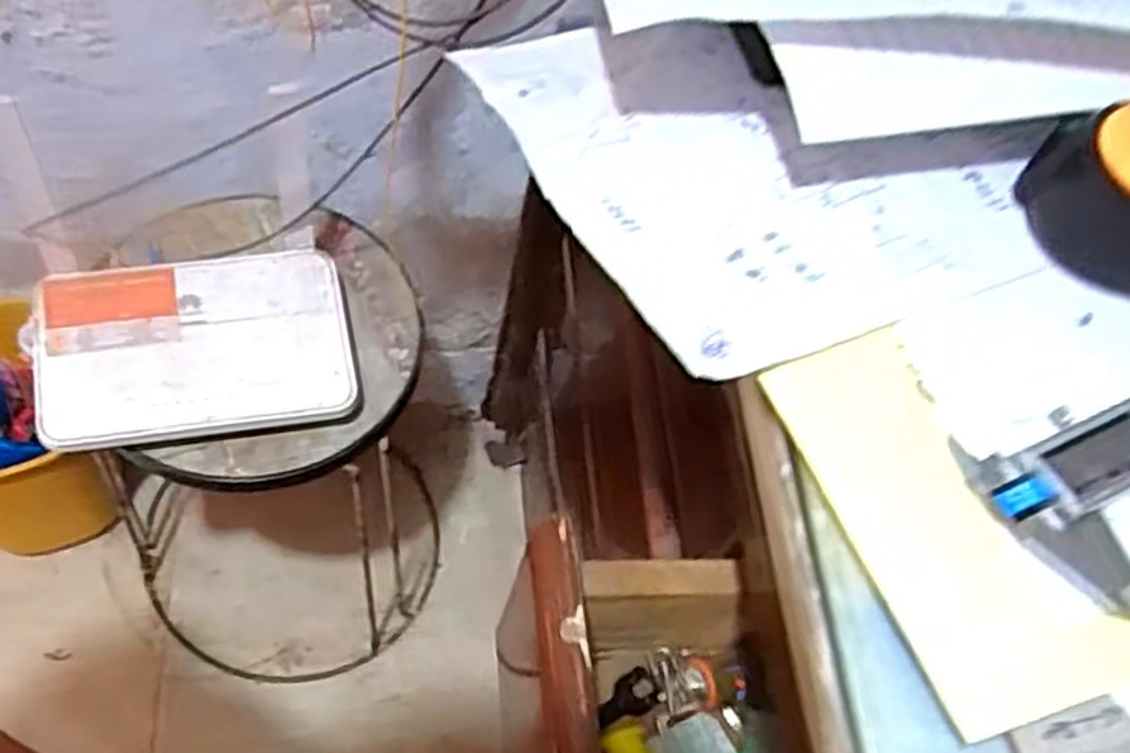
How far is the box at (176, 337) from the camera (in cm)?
71.3
